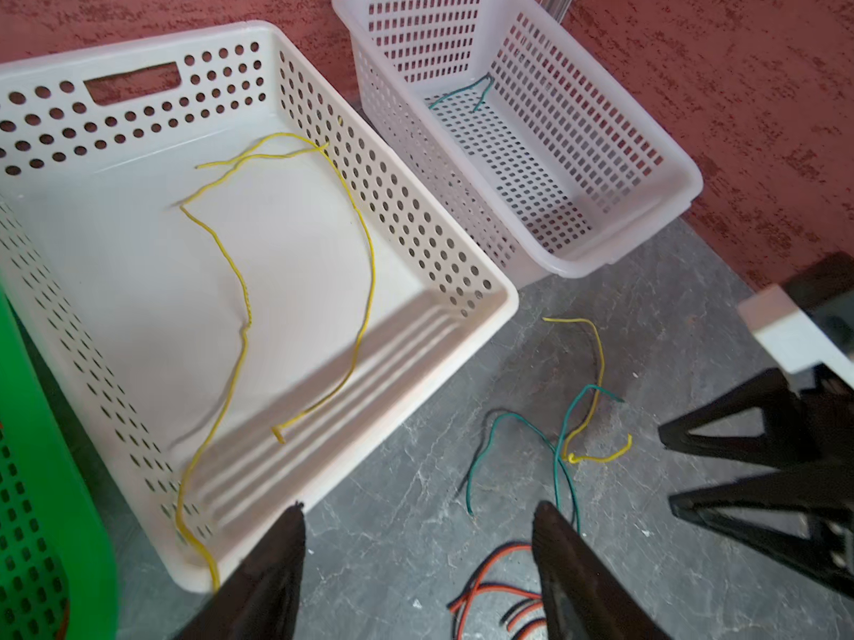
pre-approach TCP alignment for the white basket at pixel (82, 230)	26.6 centimetres to the left and 1.8 centimetres up
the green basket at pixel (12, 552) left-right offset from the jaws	22.7 centimetres to the left
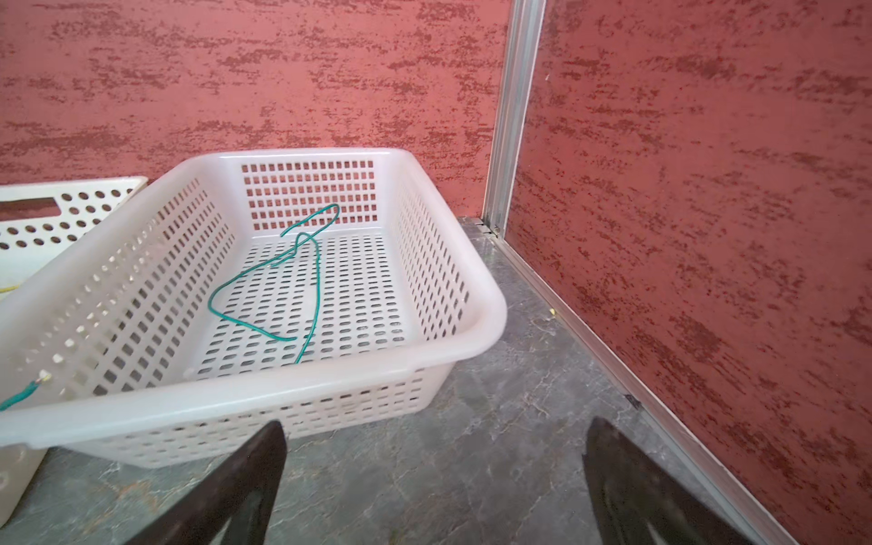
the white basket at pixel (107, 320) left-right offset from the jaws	21.0 centimetres to the left
